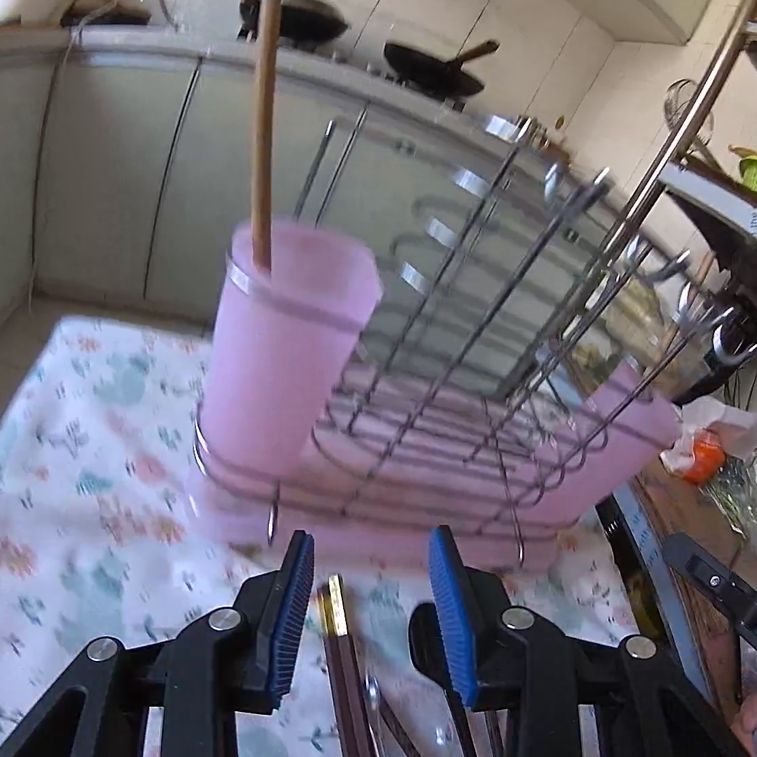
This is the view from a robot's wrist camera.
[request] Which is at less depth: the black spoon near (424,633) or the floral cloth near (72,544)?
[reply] floral cloth
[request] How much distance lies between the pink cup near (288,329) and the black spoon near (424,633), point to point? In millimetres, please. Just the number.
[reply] 193
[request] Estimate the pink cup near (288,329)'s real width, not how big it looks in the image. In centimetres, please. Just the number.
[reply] 5.3
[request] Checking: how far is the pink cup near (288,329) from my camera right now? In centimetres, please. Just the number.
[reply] 14.0
